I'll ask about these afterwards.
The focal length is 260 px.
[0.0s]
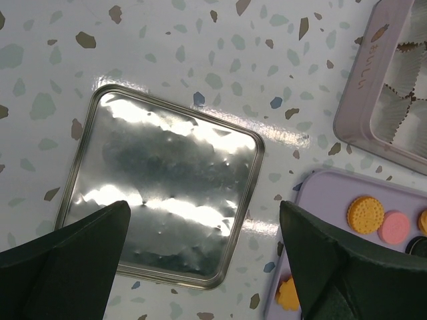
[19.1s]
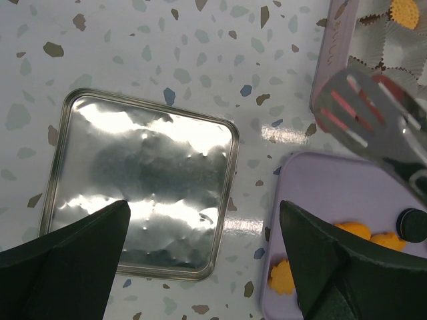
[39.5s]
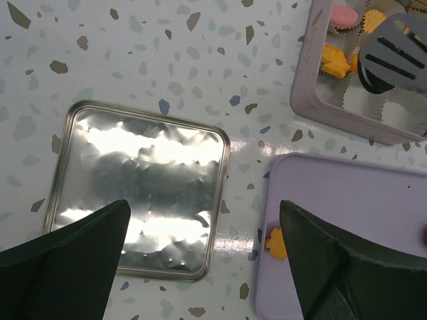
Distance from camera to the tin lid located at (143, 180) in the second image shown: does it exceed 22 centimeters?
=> yep
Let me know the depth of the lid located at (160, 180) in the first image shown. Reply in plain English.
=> I'd say 27.6 centimeters.
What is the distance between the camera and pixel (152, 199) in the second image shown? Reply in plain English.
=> That's 28.6 centimeters.
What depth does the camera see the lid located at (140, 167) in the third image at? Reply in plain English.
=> Roughly 30.2 centimeters.
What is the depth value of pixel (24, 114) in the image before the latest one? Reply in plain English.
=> The depth is 25.7 centimeters.
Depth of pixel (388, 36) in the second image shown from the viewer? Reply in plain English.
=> I'd say 32.3 centimeters.
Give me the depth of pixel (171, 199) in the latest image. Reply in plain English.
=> 30.7 centimeters, roughly.
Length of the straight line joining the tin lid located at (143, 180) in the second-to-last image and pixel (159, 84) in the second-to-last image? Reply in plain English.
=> The distance is about 10.5 centimeters.
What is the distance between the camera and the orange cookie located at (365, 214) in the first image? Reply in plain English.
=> Close to 32.0 centimeters.
